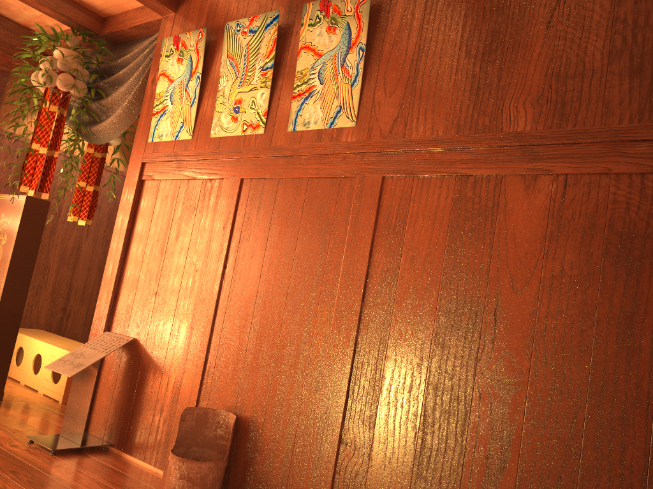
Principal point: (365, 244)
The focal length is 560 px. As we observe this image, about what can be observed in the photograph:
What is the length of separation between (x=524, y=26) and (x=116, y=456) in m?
2.63

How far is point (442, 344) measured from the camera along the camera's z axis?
1.94m

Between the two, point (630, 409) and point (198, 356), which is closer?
point (630, 409)

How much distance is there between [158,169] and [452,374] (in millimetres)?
2026

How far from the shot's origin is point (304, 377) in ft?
7.37

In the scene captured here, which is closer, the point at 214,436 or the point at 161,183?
the point at 214,436

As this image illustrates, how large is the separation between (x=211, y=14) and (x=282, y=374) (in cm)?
200

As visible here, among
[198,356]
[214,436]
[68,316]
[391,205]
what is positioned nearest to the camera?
[391,205]

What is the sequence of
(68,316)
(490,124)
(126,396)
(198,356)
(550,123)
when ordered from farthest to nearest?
(68,316) → (126,396) → (198,356) → (490,124) → (550,123)

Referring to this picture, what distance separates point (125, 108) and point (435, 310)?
2.52 metres

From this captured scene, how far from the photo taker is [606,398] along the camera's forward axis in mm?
1628

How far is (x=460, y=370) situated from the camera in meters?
1.89

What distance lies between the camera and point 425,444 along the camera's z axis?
1904mm

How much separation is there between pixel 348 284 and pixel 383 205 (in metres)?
0.34

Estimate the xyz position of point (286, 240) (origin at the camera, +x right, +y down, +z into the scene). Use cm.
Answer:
(-35, -2, 245)

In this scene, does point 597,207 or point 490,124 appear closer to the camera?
point 597,207

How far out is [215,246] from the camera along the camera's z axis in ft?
8.81

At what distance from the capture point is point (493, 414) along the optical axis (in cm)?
180

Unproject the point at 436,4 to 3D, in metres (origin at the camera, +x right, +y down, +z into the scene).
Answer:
(0.28, -0.95, 2.23)

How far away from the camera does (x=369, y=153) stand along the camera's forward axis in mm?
2281

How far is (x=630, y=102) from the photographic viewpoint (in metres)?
1.74

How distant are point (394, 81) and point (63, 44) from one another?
2.95m

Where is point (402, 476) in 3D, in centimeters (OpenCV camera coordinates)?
(12, 80, 193)
